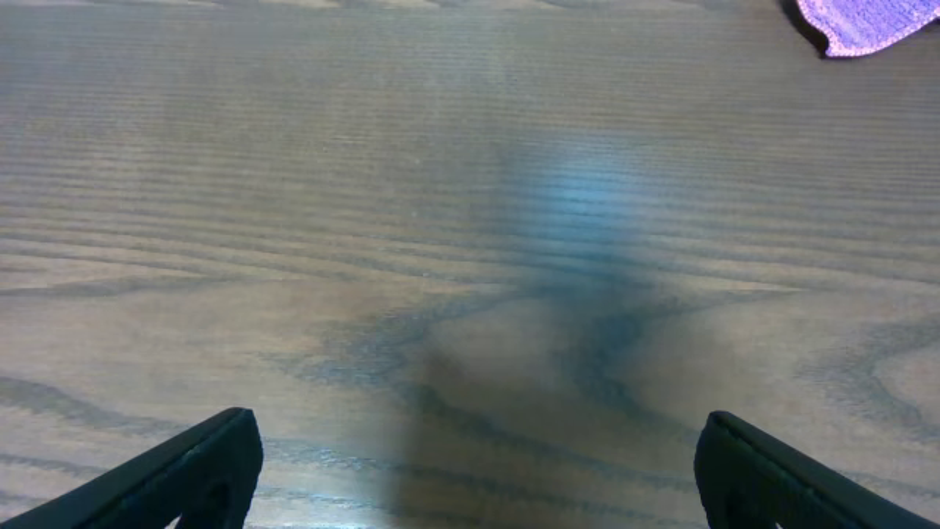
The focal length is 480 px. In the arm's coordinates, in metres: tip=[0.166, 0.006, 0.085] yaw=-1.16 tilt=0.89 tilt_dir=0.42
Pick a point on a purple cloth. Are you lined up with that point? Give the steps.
Purple cloth: pixel (862, 24)
Spot straight below the gripper: (474, 459)
Error right in the image ≈ 0.217 m
Error up in the image ≈ 0.226 m
Image right, in the arm's axes = (cos(yaw), sin(yaw)) = (cos(-1.16), sin(-1.16)) = (0.399, -0.917)
Image up, in the arm's axes = (-sin(yaw), cos(yaw)) = (0.917, 0.399)
Move = error right × image right + error up × image up = 0.217 × (0.399, -0.917) + 0.226 × (0.917, 0.399) = (0.294, -0.109) m
Target = tip + move = (0.166, 0.006) + (0.294, -0.109) = (0.460, -0.103) m
Distance to move = √(0.294² + (-0.109)²) = 0.314 m
Lined up (within 0.02 m)? 0.314 ≥ 0.02, so no
